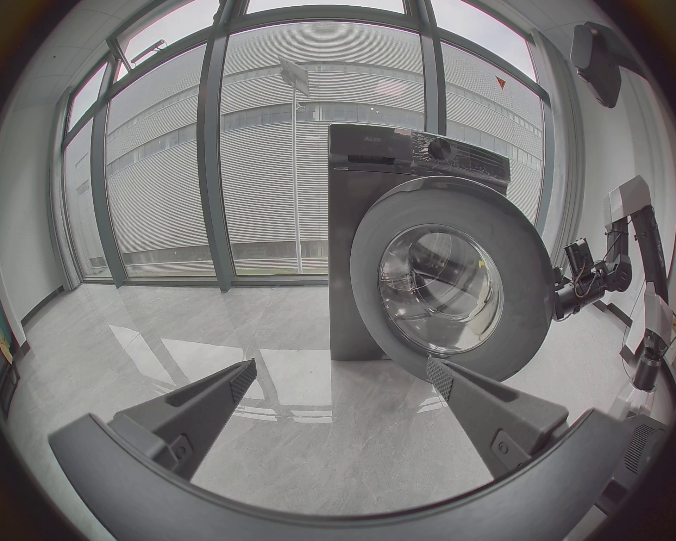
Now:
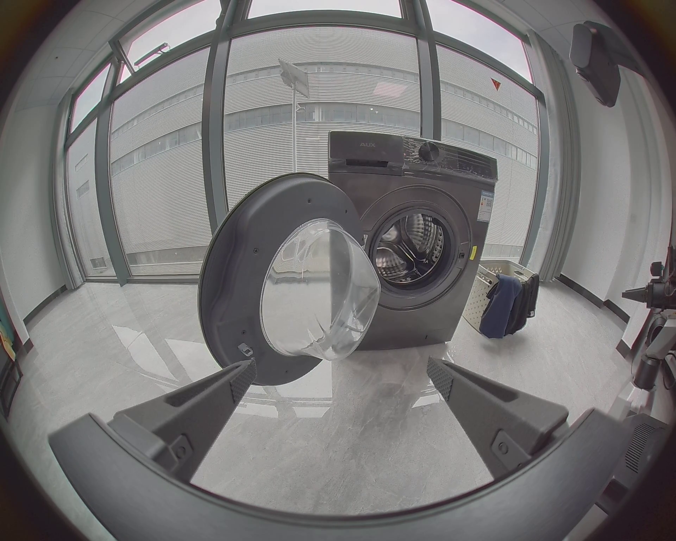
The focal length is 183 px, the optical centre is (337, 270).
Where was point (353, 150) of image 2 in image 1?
[356, 145]
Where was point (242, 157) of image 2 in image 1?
[240, 157]
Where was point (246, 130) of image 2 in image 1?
[246, 129]
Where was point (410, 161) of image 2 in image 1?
[419, 158]
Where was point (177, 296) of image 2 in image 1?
[173, 299]
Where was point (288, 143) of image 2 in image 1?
[287, 141]
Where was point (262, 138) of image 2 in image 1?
[261, 136]
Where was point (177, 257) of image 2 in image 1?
[174, 259]
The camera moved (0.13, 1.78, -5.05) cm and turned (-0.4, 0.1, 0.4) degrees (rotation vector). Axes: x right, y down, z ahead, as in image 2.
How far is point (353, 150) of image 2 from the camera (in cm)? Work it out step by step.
Same point in image 1: (356, 145)
Lens distortion: too large to triangulate
Depth by eye ≈ 44.9 cm
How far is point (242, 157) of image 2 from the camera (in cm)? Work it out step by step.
Same point in image 1: (240, 157)
Lens distortion: too large to triangulate
Depth by eye ≈ 105.9 cm
